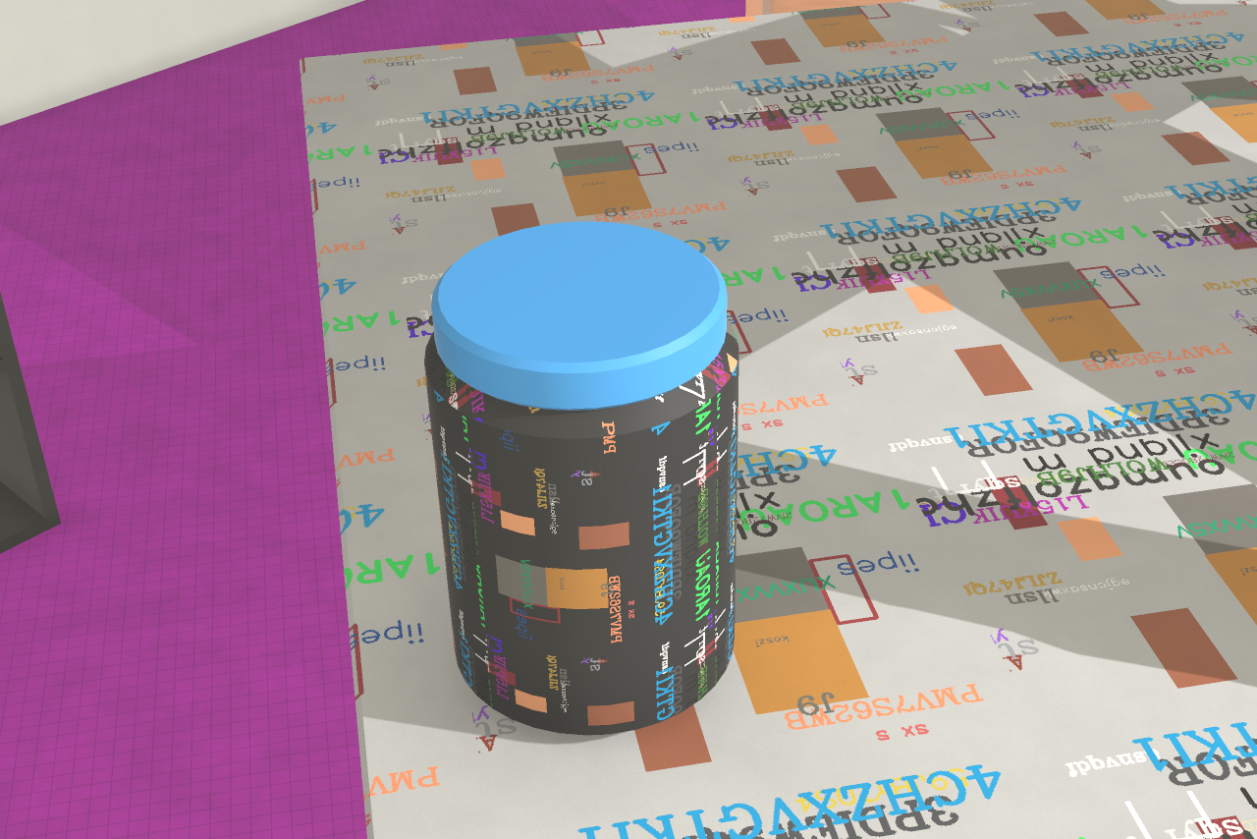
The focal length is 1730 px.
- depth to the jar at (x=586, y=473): 0.459 m
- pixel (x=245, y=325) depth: 2.499 m
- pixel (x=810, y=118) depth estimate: 0.882 m
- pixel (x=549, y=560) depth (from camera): 0.476 m
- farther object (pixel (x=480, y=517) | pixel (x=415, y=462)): pixel (x=415, y=462)
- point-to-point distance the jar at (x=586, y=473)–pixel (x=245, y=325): 2.117 m
